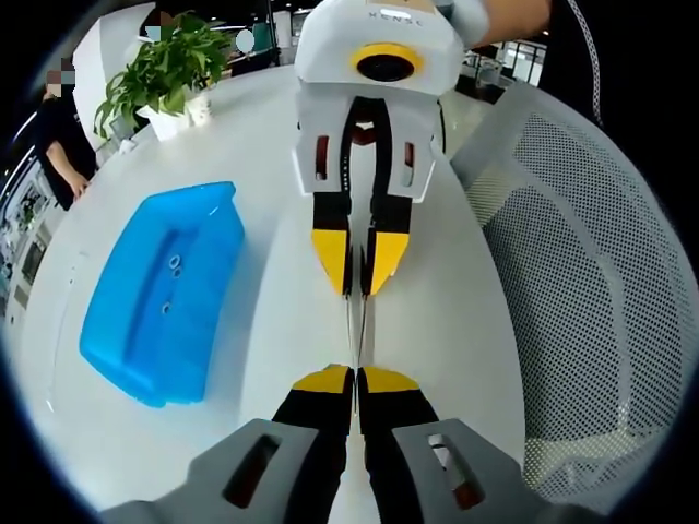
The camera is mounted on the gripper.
Tell me how far it is between the spot at 422,123 and the tweezers seen at 362,330. Measure in mm. Roughly is fine. Answer: I'd say 134 mm.
depth from camera for the tweezers seen at 362,330
Measure in mm. Roughly is fine. Answer: It's 146 mm away.
farther from camera: the spot at 246,164 or the spot at 197,353? Answer: It would be the spot at 246,164.
Quick one: depth of the spot at 423,391? Measure in mm. Roughly is fine. Answer: Roughly 123 mm.
The spot at 464,83 — depth? Measure in mm. Roughly is fine. Answer: About 3026 mm from the camera.
Taking 300 mm as the threshold, is the spot at 329,186 beyond it from the camera? Yes or no? Answer: No
Who's farther from the camera here, the spot at 422,123 or the spot at 303,322? Answer: That would be the spot at 303,322.
The spot at 464,83 is how far from the spot at 246,164? Measure in mm. Roughly is fine. Answer: I get 4864 mm.
